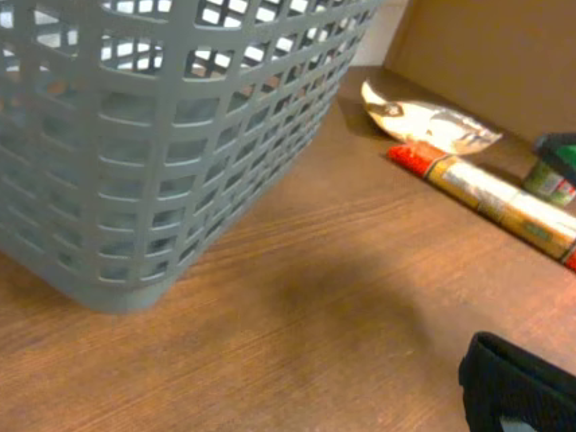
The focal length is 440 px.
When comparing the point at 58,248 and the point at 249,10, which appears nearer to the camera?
the point at 249,10

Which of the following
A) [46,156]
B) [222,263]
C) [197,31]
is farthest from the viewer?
[222,263]

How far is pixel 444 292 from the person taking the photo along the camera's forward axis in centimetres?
42.4

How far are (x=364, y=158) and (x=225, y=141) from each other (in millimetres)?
398

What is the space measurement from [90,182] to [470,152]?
2.141 feet

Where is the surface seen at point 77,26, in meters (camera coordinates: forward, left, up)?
(0.151, 0.077, 0.070)

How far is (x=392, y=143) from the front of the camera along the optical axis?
0.685 m

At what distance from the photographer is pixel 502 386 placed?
0.088m

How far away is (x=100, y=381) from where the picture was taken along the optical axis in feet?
0.820

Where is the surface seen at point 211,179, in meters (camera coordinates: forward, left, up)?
(0.244, 0.043, 0.021)

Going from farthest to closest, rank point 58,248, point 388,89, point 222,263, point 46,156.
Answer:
point 388,89
point 222,263
point 58,248
point 46,156

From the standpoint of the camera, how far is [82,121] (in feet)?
0.586

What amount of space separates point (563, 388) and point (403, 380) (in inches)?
10.57

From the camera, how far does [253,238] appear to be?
0.399 meters

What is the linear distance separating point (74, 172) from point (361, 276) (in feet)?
0.900

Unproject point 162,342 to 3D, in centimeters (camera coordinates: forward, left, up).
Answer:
(28.5, 8.4, -8.4)

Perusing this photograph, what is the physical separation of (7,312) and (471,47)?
97.9 centimetres

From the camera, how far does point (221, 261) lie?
36.3cm

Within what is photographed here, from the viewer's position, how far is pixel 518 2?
34.36 inches

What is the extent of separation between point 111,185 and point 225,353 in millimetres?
144

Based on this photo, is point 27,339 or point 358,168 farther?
point 358,168

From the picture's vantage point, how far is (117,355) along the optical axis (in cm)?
26.6

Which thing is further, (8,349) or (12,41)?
(8,349)
